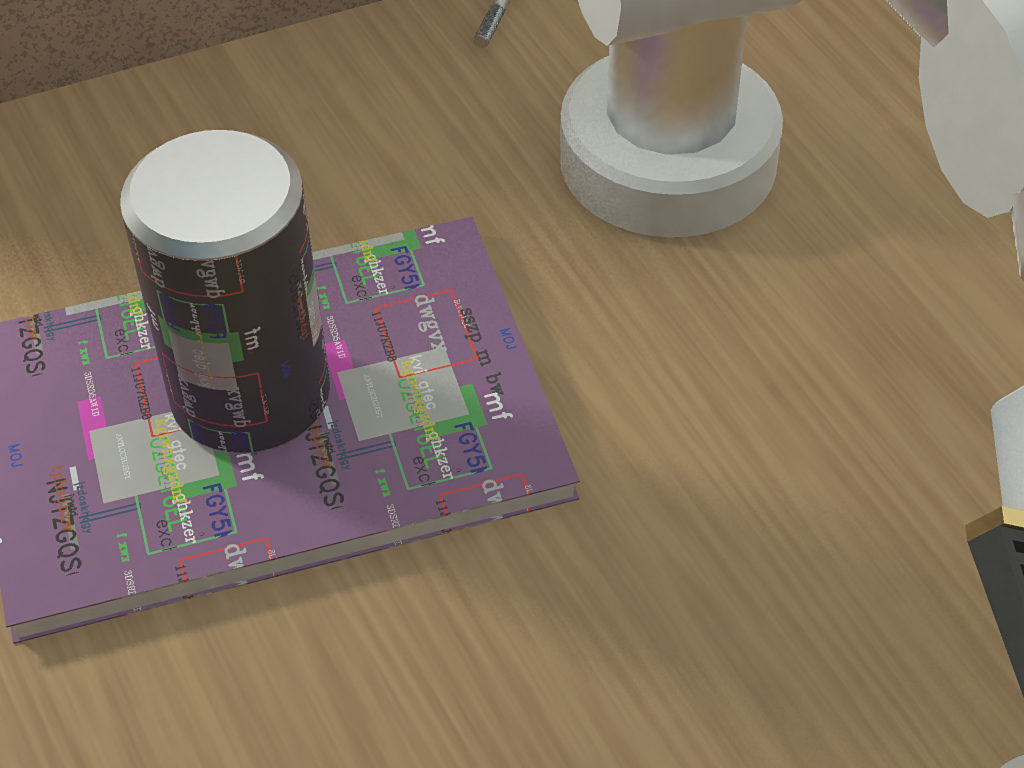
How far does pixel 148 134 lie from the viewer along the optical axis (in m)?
0.873

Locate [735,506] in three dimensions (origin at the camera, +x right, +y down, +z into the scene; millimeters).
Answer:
(90, 49, 731)

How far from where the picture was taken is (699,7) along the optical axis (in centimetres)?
73.7

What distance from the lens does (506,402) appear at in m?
0.750

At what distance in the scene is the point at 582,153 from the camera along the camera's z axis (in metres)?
0.814

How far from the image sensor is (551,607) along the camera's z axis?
2.302ft

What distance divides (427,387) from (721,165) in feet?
0.553

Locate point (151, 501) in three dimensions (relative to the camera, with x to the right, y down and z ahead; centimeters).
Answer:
(-14.3, 4.7, 72.0)

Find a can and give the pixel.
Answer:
(229, 288)

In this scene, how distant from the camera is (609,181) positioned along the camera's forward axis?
807 millimetres

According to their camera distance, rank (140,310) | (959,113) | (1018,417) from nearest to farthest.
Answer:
(1018,417) → (959,113) → (140,310)

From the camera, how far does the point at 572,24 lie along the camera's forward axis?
0.921m

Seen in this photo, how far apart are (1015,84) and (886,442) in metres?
0.212

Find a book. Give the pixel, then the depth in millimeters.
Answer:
[340,490], 722 millimeters

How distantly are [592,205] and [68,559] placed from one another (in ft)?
0.933

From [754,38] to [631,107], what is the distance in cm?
14.2

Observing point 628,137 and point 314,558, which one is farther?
point 628,137

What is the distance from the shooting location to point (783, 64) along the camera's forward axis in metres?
0.900

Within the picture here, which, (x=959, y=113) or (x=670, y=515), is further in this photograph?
(x=670, y=515)
